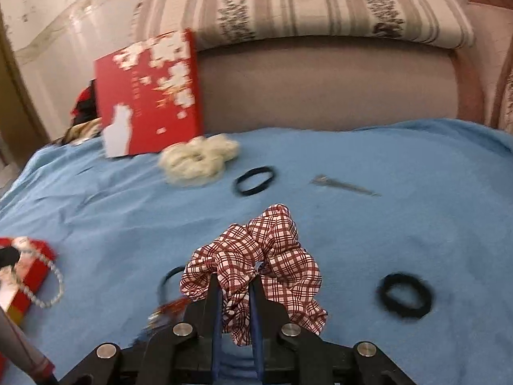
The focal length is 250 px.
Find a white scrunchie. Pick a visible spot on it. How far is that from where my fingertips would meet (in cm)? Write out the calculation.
Where the fingertips would meet: pixel (234, 284), depth ≈ 12.9 cm
White scrunchie: pixel (194, 163), depth ≈ 35.1 cm
Ahead = object depth - fingertip depth = 35.1 - 12.9 = 22.2 cm
Right of the fingertips ≈ -5.5 cm
Down from the fingertips ≈ -11.4 cm
Total distance = √(ahead² + right² + down²) = √(22.2² + (-5.5)² + (-11.4)²) = 25.6 cm
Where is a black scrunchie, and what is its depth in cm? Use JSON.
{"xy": [393, 279], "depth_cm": 17.8}
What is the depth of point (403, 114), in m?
0.365
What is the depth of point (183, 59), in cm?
36.5
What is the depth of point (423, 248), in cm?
18.8
